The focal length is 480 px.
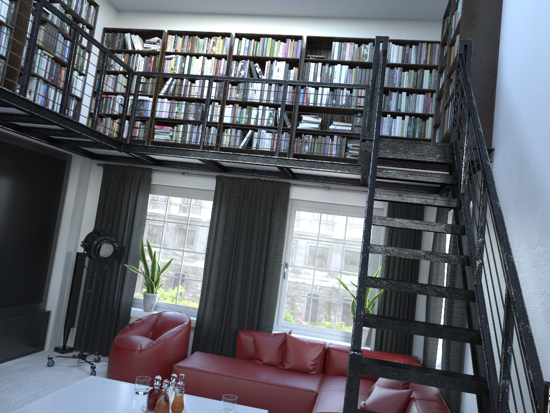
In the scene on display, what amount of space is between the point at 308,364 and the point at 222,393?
0.93 metres

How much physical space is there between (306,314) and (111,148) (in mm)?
2948

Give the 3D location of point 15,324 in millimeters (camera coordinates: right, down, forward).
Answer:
(-2877, 1518, 5272)

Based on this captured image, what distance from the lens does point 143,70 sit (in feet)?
20.0

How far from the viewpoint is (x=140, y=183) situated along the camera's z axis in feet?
20.0

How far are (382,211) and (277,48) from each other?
7.69ft

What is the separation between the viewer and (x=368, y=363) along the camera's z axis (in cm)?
207

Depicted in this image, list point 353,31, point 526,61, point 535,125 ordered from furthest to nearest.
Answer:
point 353,31 → point 526,61 → point 535,125

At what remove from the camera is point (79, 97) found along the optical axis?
5.44m

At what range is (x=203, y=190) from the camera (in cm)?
614

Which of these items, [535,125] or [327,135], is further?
[327,135]

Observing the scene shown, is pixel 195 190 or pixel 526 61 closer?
pixel 526 61

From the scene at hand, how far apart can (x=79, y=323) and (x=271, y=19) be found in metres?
4.54

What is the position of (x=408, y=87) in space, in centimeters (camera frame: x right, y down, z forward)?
(152, -113, 542)

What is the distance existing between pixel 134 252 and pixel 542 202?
188 inches

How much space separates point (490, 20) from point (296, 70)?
2496 millimetres

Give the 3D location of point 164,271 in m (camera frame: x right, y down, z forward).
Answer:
(-1.42, 1.08, 6.11)

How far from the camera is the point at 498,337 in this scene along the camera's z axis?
2.89 meters

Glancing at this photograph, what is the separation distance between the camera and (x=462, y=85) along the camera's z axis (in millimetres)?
3628

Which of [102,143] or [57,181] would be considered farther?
[57,181]

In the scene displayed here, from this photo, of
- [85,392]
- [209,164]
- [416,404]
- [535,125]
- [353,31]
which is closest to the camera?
[535,125]

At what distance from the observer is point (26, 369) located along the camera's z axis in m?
5.02

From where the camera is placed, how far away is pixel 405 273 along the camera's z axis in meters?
5.36
